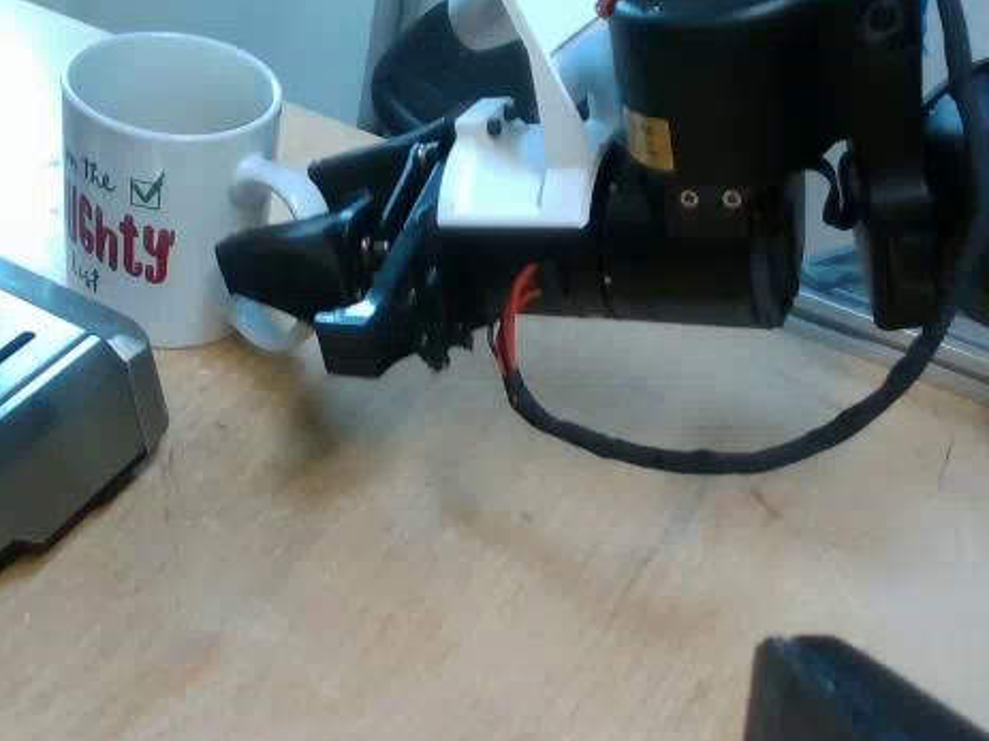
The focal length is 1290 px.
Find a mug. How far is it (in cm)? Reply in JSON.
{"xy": [167, 169], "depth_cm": 45.2}
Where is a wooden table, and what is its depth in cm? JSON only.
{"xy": [477, 660], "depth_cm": 41.0}
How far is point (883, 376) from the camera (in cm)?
55.4
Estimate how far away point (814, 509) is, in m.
0.485
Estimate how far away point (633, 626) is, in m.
0.430
